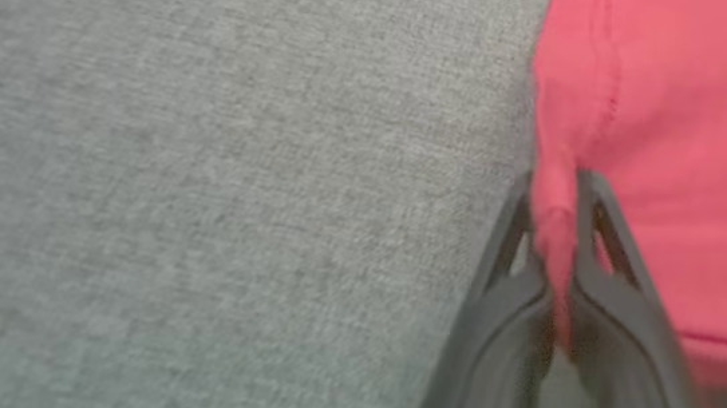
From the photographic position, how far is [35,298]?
0.122 m

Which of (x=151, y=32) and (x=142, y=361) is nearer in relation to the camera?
(x=142, y=361)

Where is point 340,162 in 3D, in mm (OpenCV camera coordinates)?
(-4, -8, 137)

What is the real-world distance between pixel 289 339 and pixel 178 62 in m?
0.065

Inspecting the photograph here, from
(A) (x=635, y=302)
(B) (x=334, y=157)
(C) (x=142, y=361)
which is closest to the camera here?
(A) (x=635, y=302)

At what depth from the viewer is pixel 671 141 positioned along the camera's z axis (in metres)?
0.142

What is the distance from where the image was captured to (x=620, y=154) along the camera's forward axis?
0.449 feet

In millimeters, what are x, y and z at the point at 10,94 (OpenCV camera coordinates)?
(-64, -21, 142)

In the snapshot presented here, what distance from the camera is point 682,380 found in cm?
6.2

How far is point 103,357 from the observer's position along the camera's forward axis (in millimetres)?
117

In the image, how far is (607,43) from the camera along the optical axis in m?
0.156

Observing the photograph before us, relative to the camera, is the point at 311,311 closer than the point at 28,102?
Yes

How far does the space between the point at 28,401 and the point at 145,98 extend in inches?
2.28

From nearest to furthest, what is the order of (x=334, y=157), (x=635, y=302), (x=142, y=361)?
(x=635, y=302) → (x=142, y=361) → (x=334, y=157)

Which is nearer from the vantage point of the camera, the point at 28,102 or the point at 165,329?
the point at 165,329

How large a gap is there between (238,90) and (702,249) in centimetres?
10.1

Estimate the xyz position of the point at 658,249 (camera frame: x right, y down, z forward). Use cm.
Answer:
(5.8, 1.0, 12.4)

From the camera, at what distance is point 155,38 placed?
0.152 meters

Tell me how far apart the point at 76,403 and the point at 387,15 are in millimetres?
100

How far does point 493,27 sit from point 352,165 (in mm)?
56

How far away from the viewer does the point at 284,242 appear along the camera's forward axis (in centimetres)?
12.8

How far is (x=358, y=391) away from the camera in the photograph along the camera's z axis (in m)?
0.114

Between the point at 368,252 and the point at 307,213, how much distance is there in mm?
14
